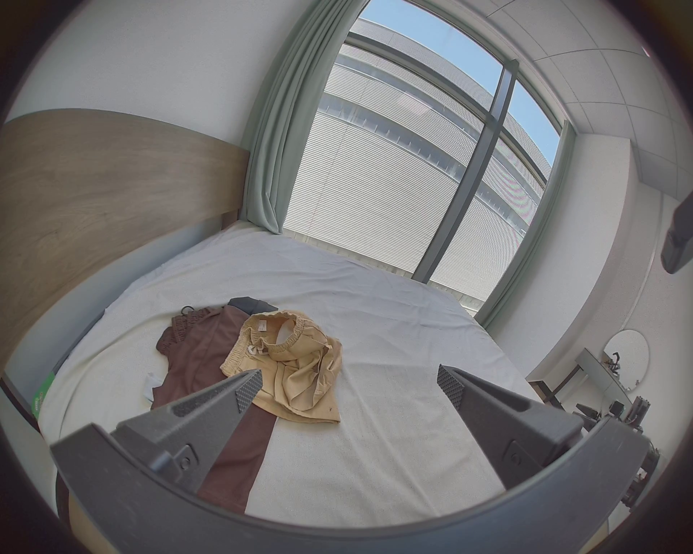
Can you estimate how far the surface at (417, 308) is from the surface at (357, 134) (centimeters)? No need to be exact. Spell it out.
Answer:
One hundred twenty-three centimetres
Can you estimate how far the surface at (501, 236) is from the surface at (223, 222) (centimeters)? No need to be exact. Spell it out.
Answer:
Two hundred forty centimetres
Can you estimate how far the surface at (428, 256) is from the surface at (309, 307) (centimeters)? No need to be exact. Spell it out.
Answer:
One hundred thirty-one centimetres
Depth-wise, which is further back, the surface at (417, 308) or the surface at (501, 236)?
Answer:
The surface at (501, 236)
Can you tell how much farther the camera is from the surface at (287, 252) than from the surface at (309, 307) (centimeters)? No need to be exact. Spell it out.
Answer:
Thirty-five centimetres
